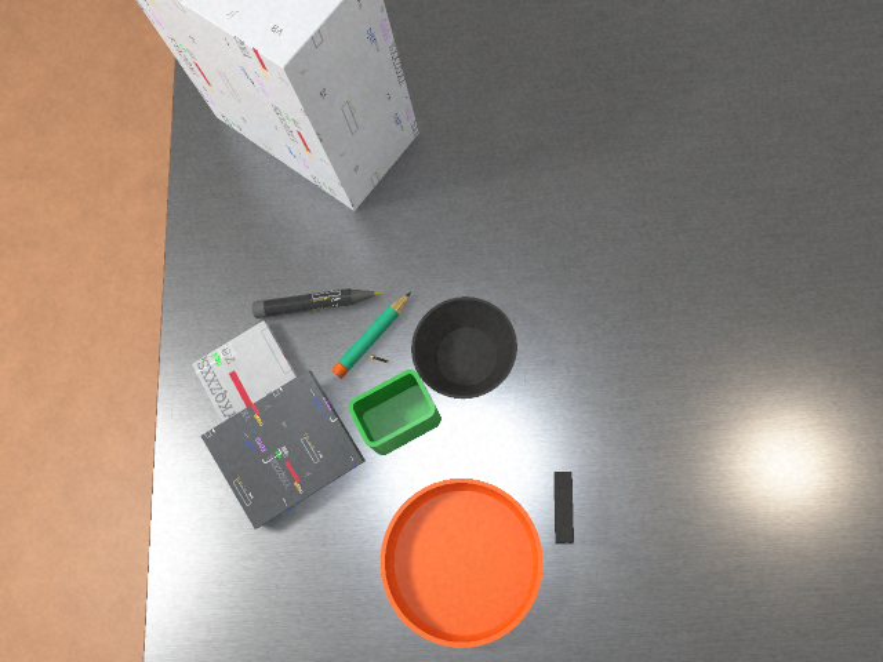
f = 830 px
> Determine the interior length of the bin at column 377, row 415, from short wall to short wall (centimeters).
6.0 cm
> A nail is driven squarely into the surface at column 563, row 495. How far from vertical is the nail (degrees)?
0 degrees
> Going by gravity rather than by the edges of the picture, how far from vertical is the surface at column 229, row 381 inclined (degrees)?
90 degrees
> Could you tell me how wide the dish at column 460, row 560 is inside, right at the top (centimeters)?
12.9 cm
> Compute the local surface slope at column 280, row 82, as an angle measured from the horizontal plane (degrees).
90 degrees
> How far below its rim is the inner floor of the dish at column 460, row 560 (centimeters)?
2.1 cm
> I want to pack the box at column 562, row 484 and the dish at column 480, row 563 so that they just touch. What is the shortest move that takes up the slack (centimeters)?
1.2 cm
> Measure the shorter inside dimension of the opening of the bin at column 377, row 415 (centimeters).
4.0 cm
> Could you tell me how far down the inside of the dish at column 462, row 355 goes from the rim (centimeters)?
3.1 cm
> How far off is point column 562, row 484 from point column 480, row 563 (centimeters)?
9.9 cm
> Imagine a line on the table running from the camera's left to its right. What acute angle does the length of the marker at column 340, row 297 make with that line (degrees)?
6 degrees
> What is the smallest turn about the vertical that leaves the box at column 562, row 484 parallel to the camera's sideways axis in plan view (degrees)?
89 degrees
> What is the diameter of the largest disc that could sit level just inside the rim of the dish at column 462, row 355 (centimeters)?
8.9 cm
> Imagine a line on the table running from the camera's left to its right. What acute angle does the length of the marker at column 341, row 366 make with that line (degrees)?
49 degrees
